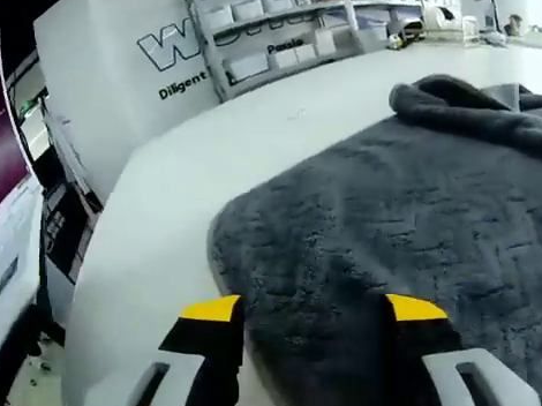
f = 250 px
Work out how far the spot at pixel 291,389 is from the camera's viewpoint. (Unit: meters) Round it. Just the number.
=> 0.10
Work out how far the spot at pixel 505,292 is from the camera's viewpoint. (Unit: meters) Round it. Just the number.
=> 0.08
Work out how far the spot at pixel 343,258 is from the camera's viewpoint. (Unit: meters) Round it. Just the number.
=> 0.16
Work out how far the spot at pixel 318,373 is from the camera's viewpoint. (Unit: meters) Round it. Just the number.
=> 0.10
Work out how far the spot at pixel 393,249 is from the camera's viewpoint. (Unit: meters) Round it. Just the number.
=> 0.15
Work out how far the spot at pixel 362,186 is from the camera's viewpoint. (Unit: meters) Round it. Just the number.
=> 0.21
